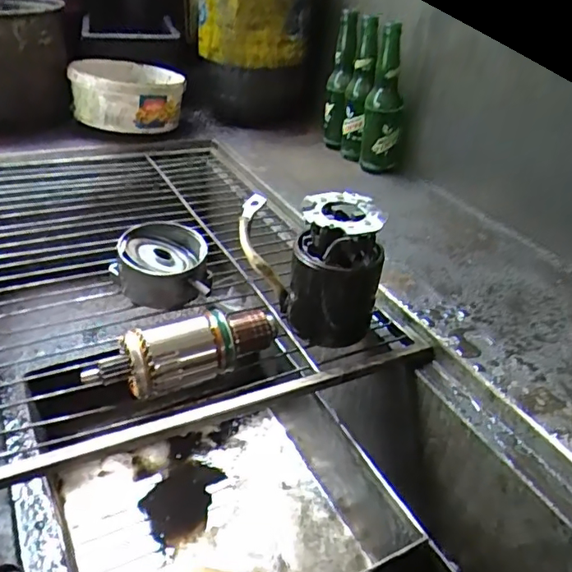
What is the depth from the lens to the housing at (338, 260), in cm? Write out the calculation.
Opposite edges: (351, 192), (318, 346)
Physical size across the line of sight: about 15.6 cm
Apparent size = sqrt((351 - 318)^2 + (346 - 192)^2) = 157 px
Focal length: about 550 px
Distance = focal length * physical size / apparent size = 550 * 15.6 / 157 = 54.6 cm
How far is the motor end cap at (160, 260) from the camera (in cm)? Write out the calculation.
Opposite edges: (109, 273), (211, 274)
Physical size across the line of sight: about 11.1 cm
Apparent size = sqrt((211 - 109)^2 + (274 - 273)^2) = 102 px
Distance = focal length * physical size / apparent size = 550 * 11.1 / 102 = 59.9 cm
